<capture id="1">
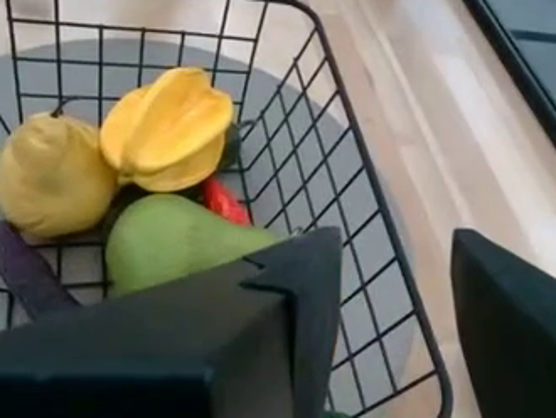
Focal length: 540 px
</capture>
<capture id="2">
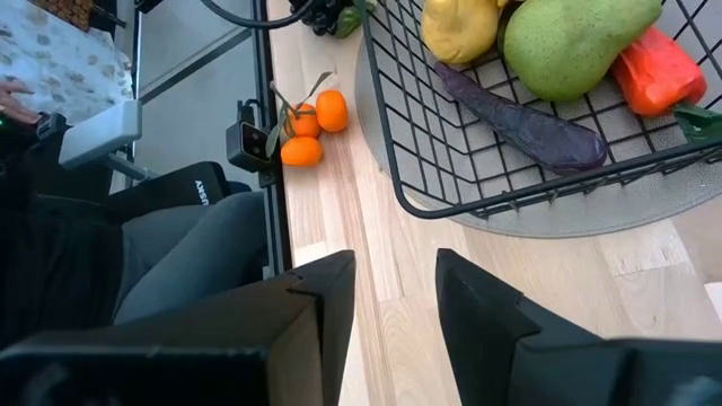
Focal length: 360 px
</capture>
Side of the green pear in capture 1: left.
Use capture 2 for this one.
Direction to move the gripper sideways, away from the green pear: left.
